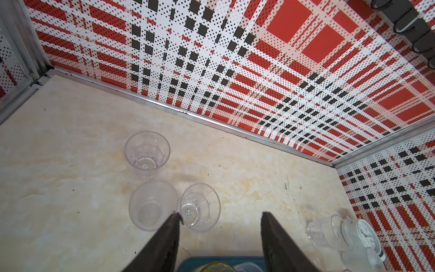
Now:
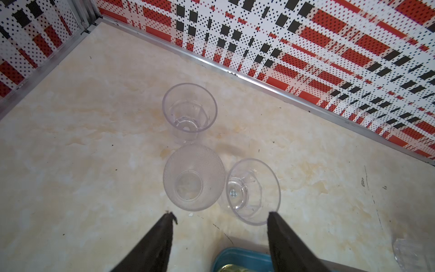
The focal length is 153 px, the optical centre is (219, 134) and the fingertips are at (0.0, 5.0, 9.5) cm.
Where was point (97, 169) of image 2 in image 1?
[58, 215]
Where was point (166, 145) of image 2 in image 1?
[127, 182]
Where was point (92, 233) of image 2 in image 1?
out of view
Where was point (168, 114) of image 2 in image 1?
[128, 157]
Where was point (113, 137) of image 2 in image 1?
[73, 182]
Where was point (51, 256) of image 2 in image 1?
out of view
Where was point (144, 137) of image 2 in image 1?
[105, 178]
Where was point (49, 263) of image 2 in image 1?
out of view
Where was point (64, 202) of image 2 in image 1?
[23, 254]
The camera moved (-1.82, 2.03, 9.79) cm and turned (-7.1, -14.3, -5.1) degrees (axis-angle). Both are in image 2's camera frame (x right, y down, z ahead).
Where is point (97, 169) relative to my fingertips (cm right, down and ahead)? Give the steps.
Match in image 1: (58, 215)
Lens distortion: small
With the camera's turn undone = (58, 215) rotated by (7.1, 14.3, 5.1) degrees = (123, 170)
Parallax in x = 123 - 97 = 26 px
Pixels from centre = 123 - 219 = -96 px
Depth = (focal length * move right - pixels from centre * move ahead) / parallax = (153 * (-1.82) - (-96) * 9.79) / 26 = (-278.46 - (-939.84)) / 26 = 661.38 / 26 = 25.4 cm
Right of the camera: about -20.4 cm
Down from the camera: about 5.5 cm
From the fingertips = (right, down, depth) - fingertips = (-20.4, 5.5, 25.4) - (0.0, 5.0, 9.5) = (-20.4, 0.5, 15.9) cm
Between the fingers? no
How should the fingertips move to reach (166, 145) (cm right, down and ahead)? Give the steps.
Match in image 1: (127, 182)
Lens distortion: small
With the camera's turn undone = (127, 182) rotated by (7.1, 14.3, 5.1) degrees = (172, 152)
Parallax in y = 152 - 145 = 7 px, too small to triangulate
Estimated depth: about 29.3 cm
Right of the camera: about -10.3 cm
Down from the camera: about 2.1 cm
From the fingertips = (right, down, depth) - fingertips = (-10.3, 2.1, 29.3) - (0.0, 5.0, 9.5) = (-10.3, -2.9, 19.8) cm
Between the fingers? no
